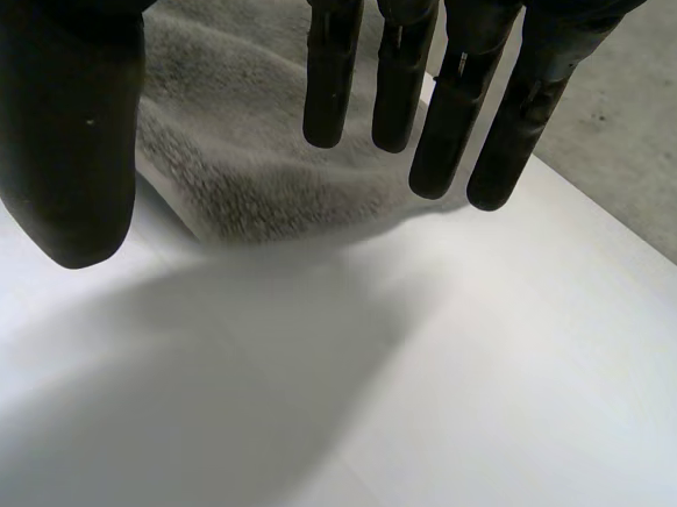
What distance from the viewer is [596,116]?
1.807 ft

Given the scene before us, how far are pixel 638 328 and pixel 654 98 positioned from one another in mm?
276

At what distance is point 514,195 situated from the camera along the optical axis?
475mm

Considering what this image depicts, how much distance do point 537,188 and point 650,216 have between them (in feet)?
0.51

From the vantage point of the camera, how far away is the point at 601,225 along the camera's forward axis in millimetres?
529

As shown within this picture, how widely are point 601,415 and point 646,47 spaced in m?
0.42

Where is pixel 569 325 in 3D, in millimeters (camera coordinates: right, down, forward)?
(185, 58, 371)

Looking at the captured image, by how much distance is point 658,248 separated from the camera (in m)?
0.55

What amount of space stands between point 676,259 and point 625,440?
33.1cm

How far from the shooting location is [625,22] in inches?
20.11

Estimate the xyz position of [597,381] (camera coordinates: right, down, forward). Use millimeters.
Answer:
(191, 95, 341)

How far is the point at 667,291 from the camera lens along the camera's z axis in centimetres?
48.5

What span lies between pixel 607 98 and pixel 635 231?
16.3 centimetres

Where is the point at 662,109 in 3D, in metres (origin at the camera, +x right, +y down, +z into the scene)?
(0.360, -0.160, 0.515)

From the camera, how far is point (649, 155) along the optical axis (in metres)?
0.53

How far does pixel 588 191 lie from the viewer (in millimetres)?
577

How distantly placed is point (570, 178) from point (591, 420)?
36.1 centimetres

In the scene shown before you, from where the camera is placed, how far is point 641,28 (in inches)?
19.87
